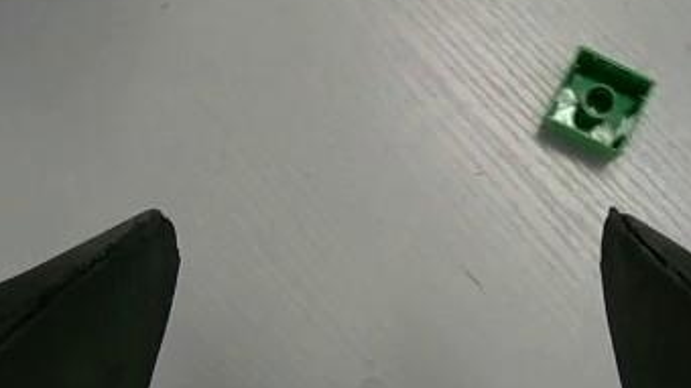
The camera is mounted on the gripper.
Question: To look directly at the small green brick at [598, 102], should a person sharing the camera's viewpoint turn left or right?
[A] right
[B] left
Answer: A

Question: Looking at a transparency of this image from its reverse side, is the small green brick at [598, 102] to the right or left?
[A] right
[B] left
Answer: B

